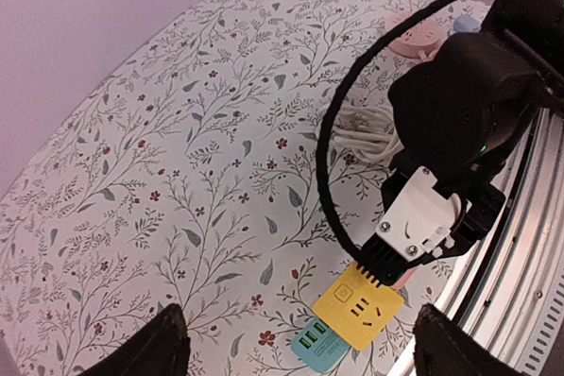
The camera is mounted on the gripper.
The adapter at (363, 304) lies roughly 7.0 inches from the fingertips.
